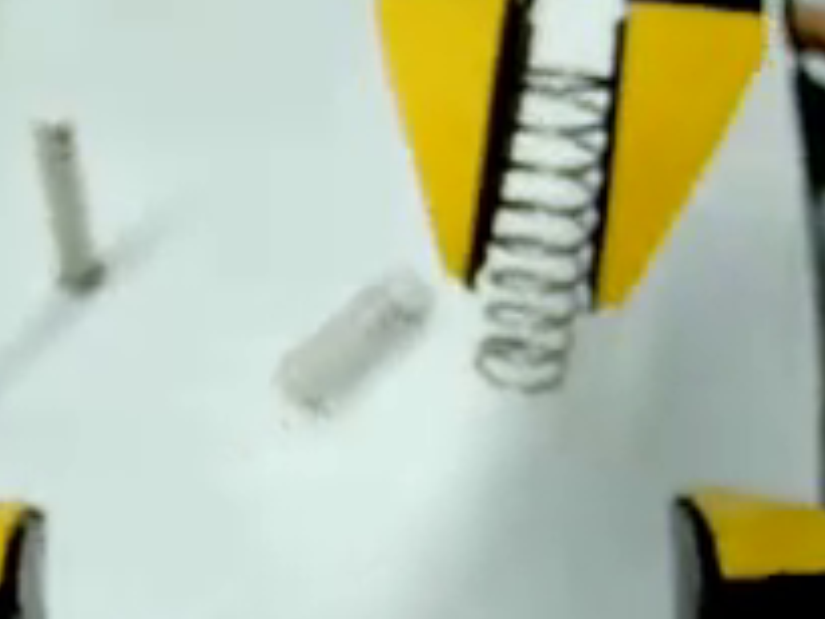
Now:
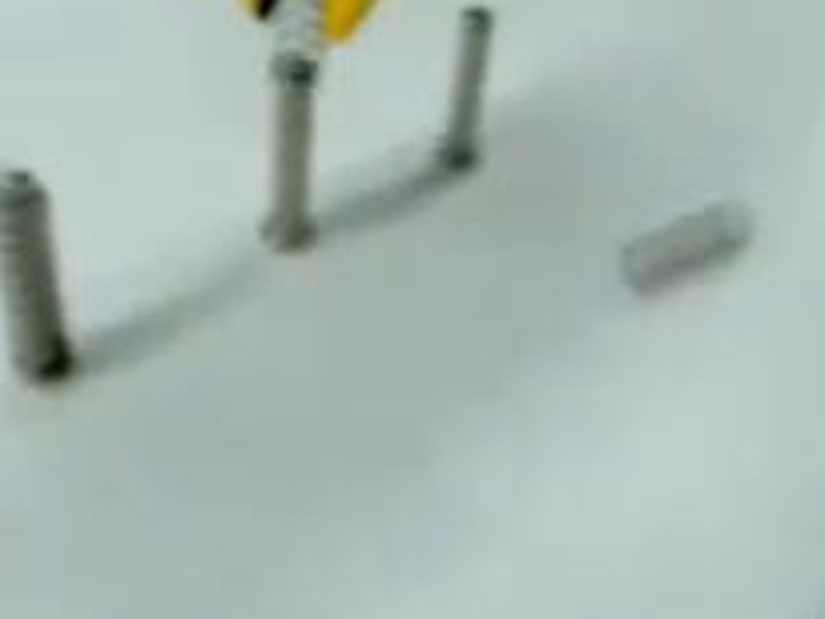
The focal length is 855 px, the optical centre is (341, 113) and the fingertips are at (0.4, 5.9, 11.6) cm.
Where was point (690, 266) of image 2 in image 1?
[367, 360]
